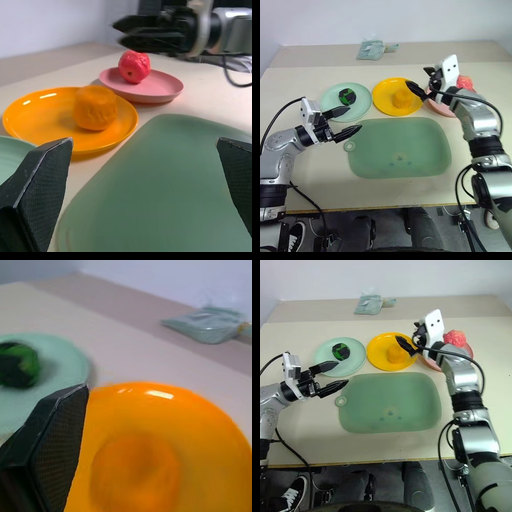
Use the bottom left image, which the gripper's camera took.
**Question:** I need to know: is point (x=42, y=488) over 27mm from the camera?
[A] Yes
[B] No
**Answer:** A

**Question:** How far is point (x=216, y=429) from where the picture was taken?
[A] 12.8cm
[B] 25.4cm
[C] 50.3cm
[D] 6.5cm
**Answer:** B

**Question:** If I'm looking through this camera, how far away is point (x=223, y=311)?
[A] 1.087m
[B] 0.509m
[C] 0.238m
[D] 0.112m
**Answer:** B

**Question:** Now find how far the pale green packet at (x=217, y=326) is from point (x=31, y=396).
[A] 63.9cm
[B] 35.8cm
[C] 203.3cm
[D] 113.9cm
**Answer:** B

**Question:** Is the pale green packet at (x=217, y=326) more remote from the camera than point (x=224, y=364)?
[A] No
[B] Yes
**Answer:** B

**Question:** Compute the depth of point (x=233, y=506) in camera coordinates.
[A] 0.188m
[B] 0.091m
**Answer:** A

